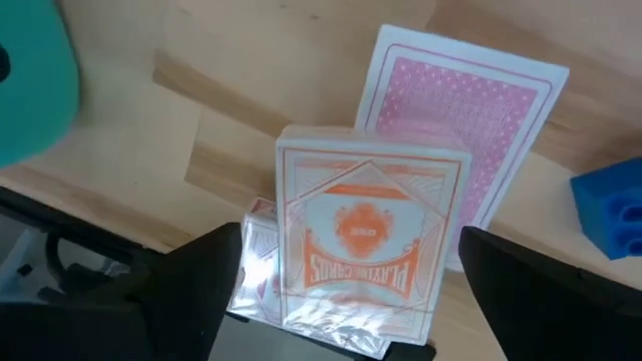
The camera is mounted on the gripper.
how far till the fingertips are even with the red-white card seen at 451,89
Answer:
22mm
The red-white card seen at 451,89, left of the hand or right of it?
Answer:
Right
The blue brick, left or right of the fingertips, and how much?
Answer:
Right by 102mm
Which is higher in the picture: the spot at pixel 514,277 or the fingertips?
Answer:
The fingertips
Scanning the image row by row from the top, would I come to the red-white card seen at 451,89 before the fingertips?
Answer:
Yes
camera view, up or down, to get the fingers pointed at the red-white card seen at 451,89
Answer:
Up
